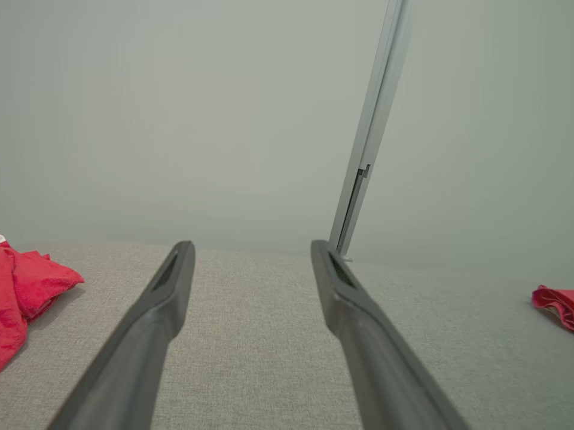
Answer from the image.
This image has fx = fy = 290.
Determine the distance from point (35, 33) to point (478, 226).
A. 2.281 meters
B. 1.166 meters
B

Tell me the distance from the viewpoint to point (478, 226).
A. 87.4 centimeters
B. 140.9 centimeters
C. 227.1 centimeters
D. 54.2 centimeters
A

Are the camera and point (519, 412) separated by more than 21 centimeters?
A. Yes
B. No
A

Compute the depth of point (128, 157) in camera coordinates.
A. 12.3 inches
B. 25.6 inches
B

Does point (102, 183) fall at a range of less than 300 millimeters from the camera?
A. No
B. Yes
A

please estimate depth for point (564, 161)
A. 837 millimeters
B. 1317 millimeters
A

